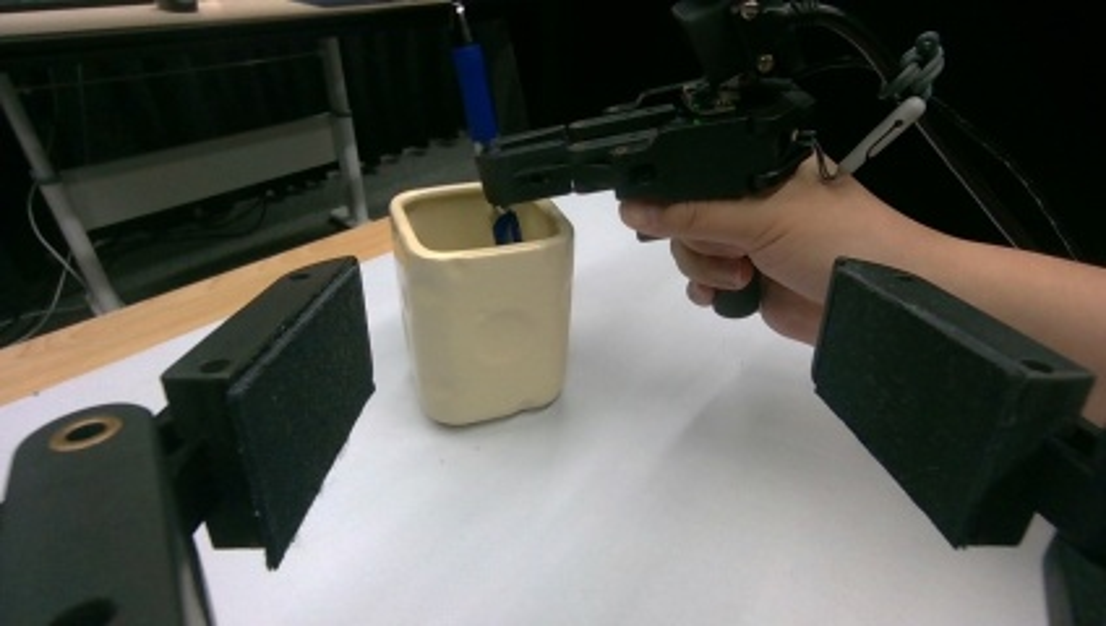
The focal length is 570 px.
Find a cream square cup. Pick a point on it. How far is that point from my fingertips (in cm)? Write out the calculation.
Where the fingertips would meet: at (603, 323), depth ≈ 11.2 cm
Cream square cup: at (486, 293), depth ≈ 25.8 cm
Forward = object depth - fingertip depth = 25.8 - 11.2 = 14.6 cm
Right of the fingertips ≈ -4.0 cm
Down from the fingertips ≈ -1.1 cm
Distance = √(forward² + right² + down²) = √(14.6² + (-4.0)² + (-1.1)²) = 15.2 cm
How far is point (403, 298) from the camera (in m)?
0.287
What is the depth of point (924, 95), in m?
0.211
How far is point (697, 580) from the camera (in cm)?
23.9
